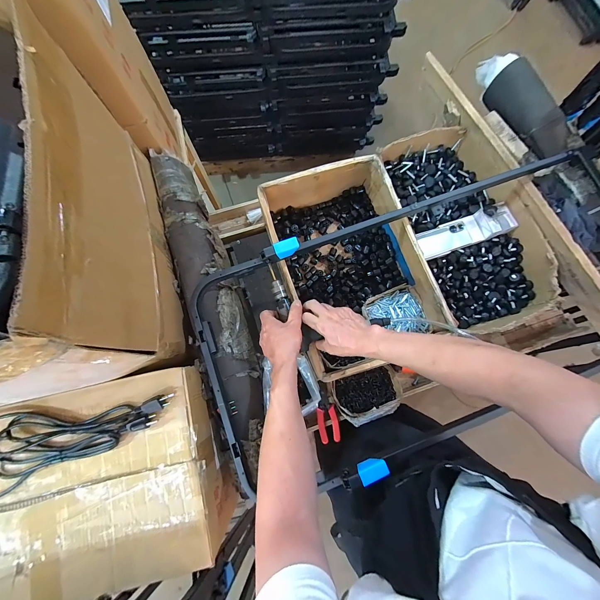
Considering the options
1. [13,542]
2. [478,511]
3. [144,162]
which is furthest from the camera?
[144,162]

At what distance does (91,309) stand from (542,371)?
0.585m

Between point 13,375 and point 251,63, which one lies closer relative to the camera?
point 13,375

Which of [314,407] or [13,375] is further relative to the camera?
[314,407]

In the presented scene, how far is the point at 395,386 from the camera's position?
2.417ft

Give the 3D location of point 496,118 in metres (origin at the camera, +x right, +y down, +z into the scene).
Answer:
(0.602, -0.558, 0.820)

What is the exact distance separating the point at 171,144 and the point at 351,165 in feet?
1.809

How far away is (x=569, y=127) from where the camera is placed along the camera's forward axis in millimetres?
758

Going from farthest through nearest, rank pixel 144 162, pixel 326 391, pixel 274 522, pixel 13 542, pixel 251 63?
pixel 251 63, pixel 326 391, pixel 144 162, pixel 13 542, pixel 274 522

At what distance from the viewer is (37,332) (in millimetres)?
276

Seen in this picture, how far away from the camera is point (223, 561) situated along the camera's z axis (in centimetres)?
53.8

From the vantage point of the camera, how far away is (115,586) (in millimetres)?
442

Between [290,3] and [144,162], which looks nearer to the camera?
[144,162]

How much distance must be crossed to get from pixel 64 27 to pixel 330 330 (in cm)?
68.9

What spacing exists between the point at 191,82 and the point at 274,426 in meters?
1.384

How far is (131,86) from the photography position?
0.600 m

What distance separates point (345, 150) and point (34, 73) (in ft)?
4.825

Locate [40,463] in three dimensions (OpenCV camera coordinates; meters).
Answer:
(-0.479, 0.301, 0.494)

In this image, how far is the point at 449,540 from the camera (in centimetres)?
28.2

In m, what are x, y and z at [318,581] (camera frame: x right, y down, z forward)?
(0.019, 0.301, 0.285)

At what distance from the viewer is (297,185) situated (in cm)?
71.7

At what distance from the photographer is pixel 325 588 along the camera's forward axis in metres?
0.282

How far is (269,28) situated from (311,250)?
86.1 cm
